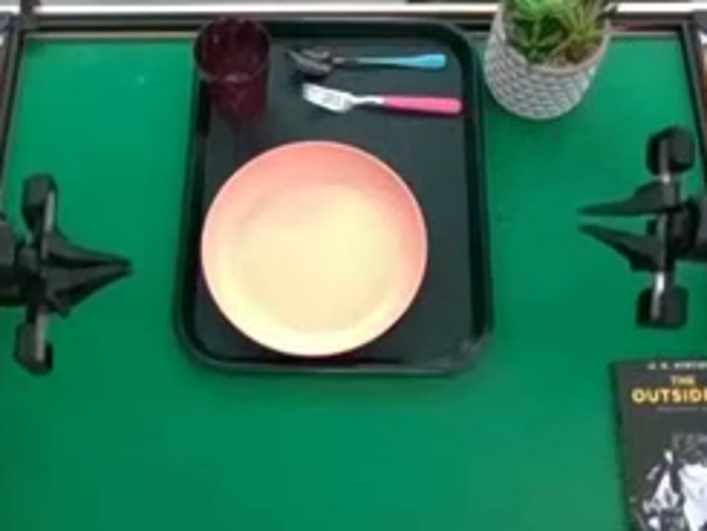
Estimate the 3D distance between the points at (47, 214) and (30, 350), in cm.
14.4
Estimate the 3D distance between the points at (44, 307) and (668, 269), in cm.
57.5
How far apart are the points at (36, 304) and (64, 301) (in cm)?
3.8
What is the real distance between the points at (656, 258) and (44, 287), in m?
0.56
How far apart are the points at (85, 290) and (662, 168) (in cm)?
56.1
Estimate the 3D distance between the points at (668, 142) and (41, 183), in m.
0.59
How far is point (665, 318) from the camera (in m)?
0.82
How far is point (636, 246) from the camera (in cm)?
84.9
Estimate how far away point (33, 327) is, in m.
0.81
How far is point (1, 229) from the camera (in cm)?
80.3
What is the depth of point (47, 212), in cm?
89.4
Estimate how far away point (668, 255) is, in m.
0.85
